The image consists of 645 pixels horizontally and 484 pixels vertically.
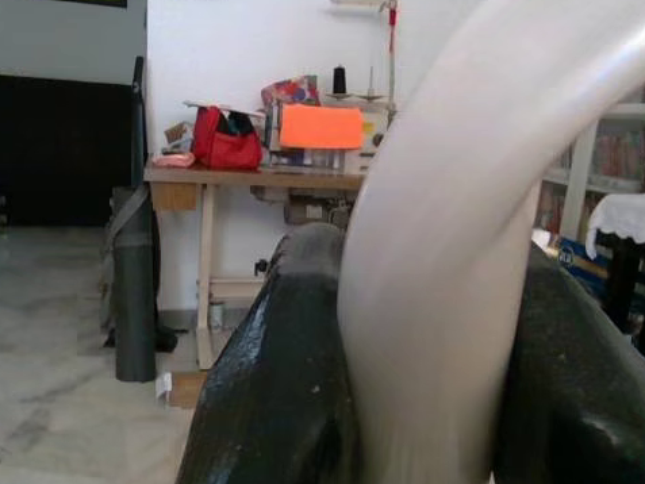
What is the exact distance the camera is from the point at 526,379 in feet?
0.21

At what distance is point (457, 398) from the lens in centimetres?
6.5

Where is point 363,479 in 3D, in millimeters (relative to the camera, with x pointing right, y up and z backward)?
(5, -30, -70)

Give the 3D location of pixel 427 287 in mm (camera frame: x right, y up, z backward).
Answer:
(11, -5, -59)

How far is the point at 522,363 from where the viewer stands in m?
0.07

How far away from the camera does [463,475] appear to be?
7.1 cm

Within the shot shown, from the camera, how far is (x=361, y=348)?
6.4 centimetres

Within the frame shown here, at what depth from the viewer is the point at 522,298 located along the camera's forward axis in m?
0.07

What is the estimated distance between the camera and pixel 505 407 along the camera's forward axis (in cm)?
6.8

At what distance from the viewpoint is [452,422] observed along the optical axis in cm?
6.6

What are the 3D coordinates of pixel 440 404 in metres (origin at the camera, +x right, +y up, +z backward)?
(0.014, -0.019, -0.065)

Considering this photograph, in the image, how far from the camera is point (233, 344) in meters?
0.07
